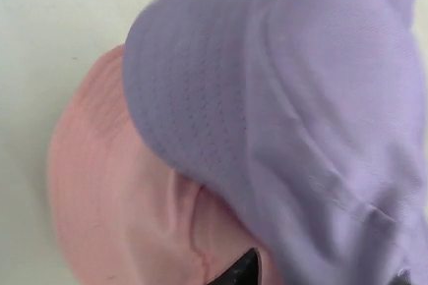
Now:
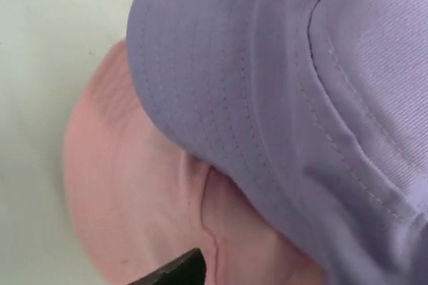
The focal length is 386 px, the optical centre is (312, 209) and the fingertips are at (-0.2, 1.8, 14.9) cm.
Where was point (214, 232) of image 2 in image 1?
[203, 252]
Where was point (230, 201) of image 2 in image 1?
[221, 223]
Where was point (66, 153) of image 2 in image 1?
[50, 164]
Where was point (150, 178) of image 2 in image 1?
[138, 195]
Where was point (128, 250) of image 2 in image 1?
[115, 265]
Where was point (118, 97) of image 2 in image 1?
[106, 109]
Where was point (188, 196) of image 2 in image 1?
[177, 215]
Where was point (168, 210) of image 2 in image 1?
[157, 228]
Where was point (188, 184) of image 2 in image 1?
[177, 204]
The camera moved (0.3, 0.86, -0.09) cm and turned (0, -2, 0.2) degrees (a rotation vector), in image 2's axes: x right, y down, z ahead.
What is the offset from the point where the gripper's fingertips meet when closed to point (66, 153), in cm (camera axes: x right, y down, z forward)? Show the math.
Match in image 1: (50, 164)
Lens distortion: small
With the camera's turn undone = (50, 164) rotated by (0, 2, -0.2) degrees = (69, 166)
Shift in y = 166 - 153 = 13 px
Pixels from centre = 166 - 209 = -43 px
Depth = (focal length * move down - pixels from centre * move ahead) / shift = (386 * 0.86 - (-43) * (-0.09)) / 13 = (331.96 - 3.87) / 13 = 328.09 / 13 = 25.2 cm
Right of the camera ~ -16.3 cm
Down from the camera ~ -3.7 cm
From the fingertips = (right, down, depth) - fingertips = (-16.3, -3.7, 25.2) - (-0.2, 1.8, 14.9) = (-16.1, -5.5, 10.3) cm
Would the fingertips close on that exact spot? no
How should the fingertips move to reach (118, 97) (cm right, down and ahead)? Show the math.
Match in image 1: (106, 109)
Lens distortion: small
With the camera's turn undone = (106, 109) rotated by (0, 2, -0.2) degrees = (123, 111)
Shift in y = 111 - 97 = 14 px
Pixels from centre = 111 - 209 = -98 px
Depth = (focal length * move down - pixels from centre * move ahead) / shift = (386 * 0.86 - (-98) * (-0.09)) / 14 = (331.96 - 8.82) / 14 = 323.14 / 14 = 23.1 cm
Right of the camera = (x - centre x) * depth / focal length = (118 - 312) * 23.1 / 386 = -11.6 cm
Down from the camera = (y - centre y) * depth / focal length = (97 - 209) * 23.1 / 386 = -6.7 cm
From the fingertips = (right, down, depth) - fingertips = (-11.6, -6.7, 23.1) - (-0.2, 1.8, 14.9) = (-11.4, -8.5, 8.2) cm
Would the fingertips close on that exact spot? no
